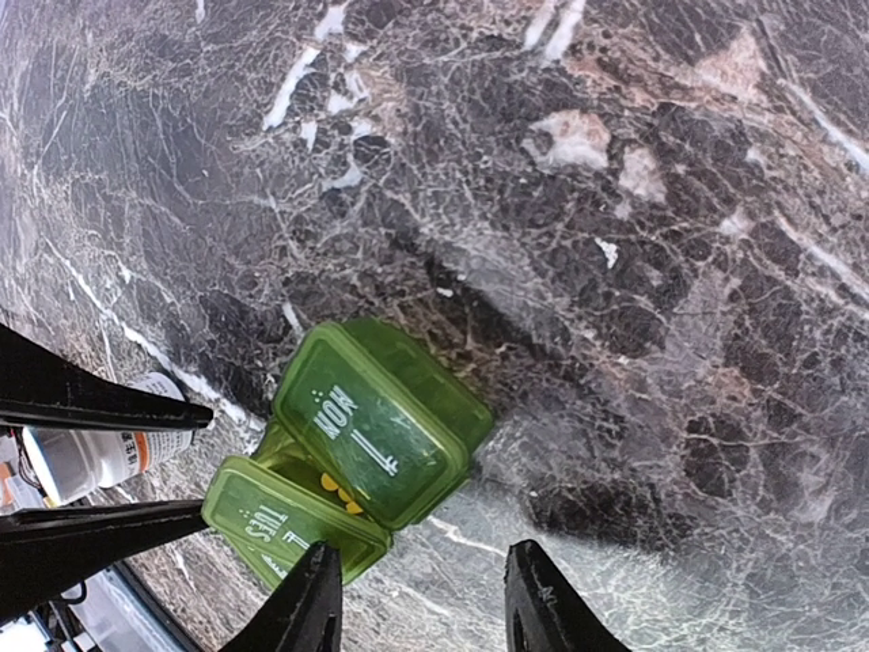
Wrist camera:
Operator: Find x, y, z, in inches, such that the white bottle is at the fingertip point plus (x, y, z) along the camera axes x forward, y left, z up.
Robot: (0.7, 4.3, 0.4)
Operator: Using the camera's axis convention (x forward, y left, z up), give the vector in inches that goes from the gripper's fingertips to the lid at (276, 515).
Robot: (-0.1, 1.2, 0.5)
